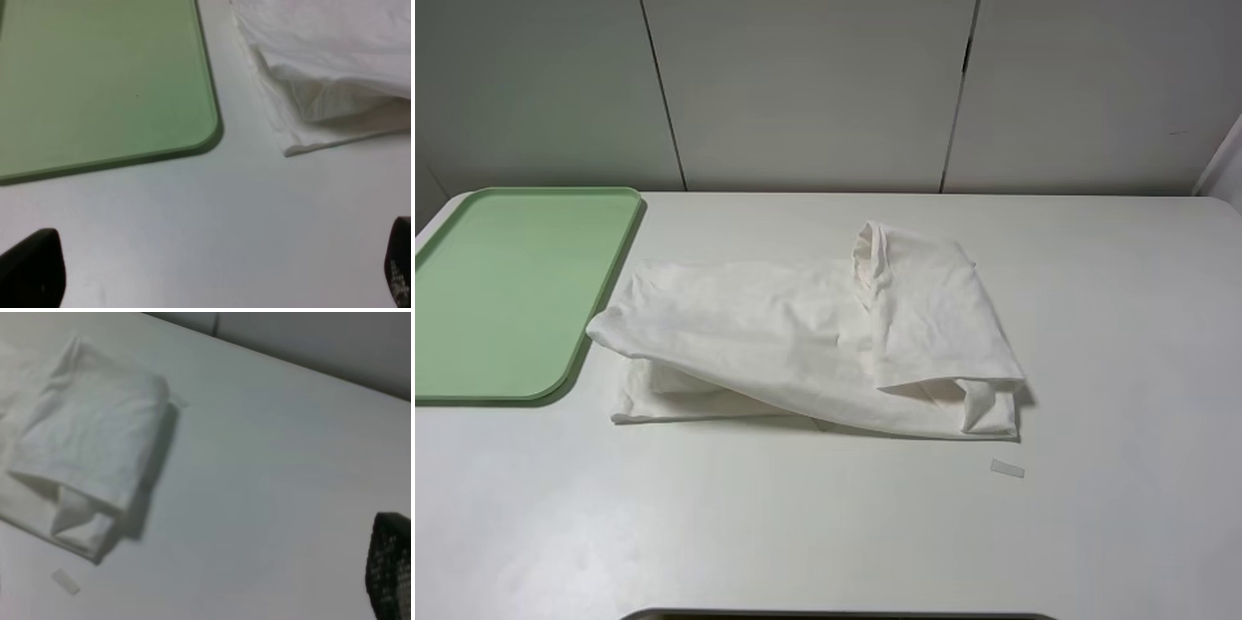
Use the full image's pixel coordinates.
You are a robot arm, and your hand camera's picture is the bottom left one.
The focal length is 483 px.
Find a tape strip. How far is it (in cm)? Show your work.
Position in the image: (66, 581)
Edges: (55, 571), (77, 592)
Span in pixels = √((77 − 55)² + (592 − 571)²) = 30 px
Physical span ≈ 2.8 cm
Depth = focal length × physical span ÷ span in pixels = 483 × 2.8 ÷ 30 = 45.1 cm
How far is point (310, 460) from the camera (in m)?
0.575
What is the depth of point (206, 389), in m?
0.640
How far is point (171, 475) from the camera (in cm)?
52.5
